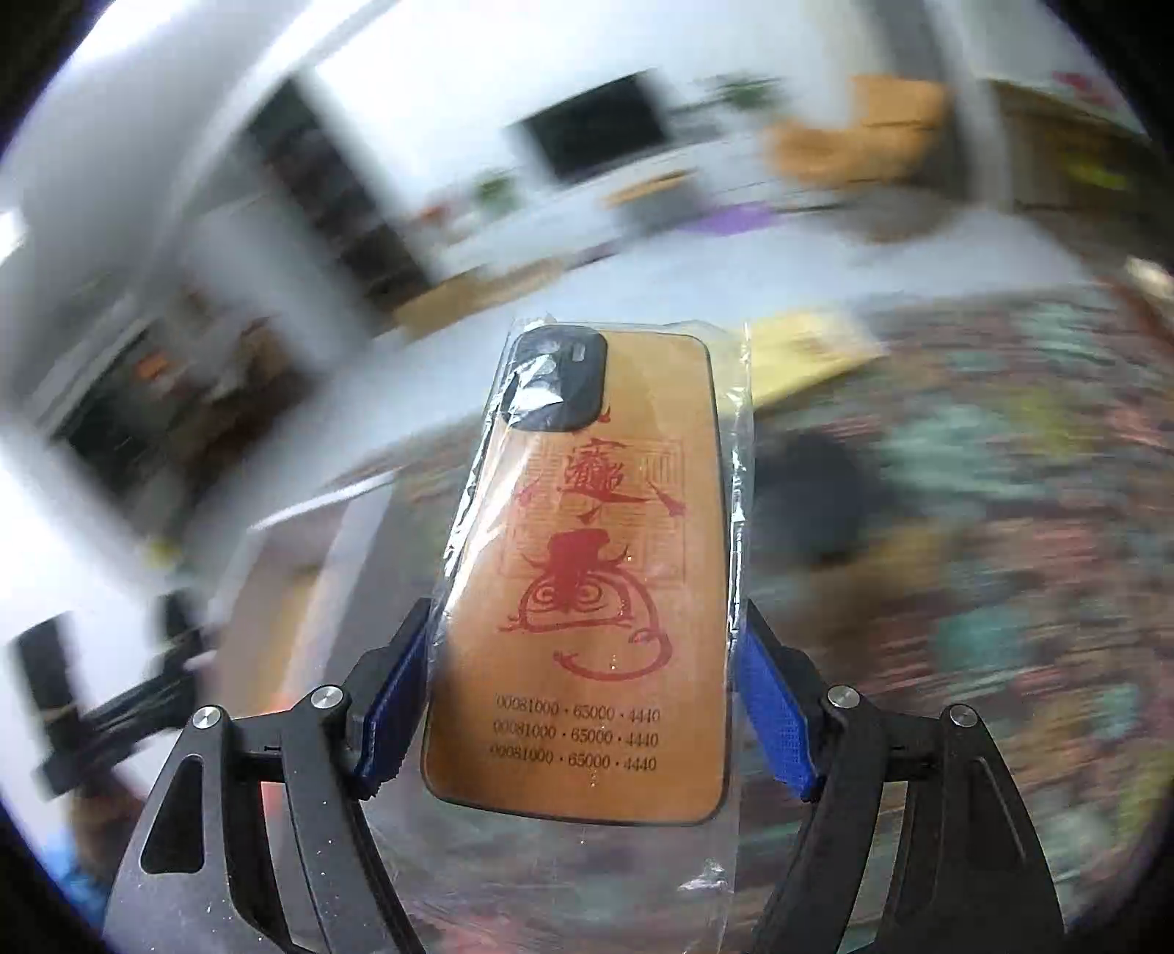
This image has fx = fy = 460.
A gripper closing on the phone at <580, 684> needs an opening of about 0.067 metres.
